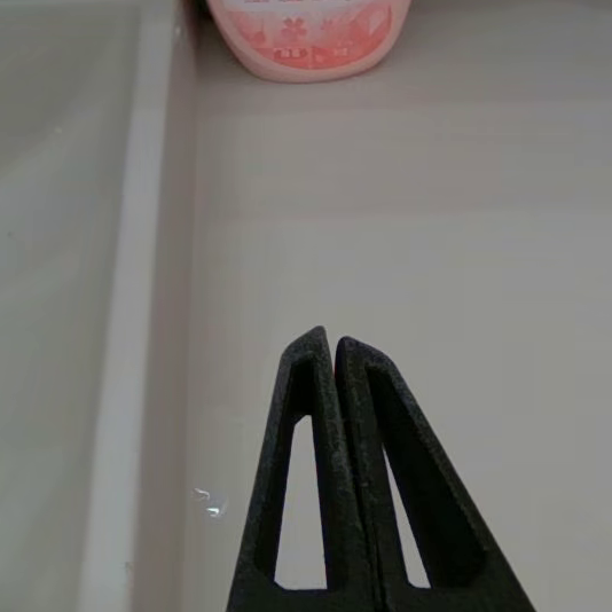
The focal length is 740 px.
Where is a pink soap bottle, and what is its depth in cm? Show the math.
Pixel: (299, 22)
Opposite edges: (218, 29), (401, 29)
Size in the image = 401 - 218 = 183 px
True size ≈ 7.4 cm
Depth = focal length · true size / size in the image = 740 · 7.4 / 183 = 29.9 cm
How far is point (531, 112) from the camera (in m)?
0.315
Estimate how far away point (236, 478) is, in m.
0.231
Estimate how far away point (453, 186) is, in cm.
29.3
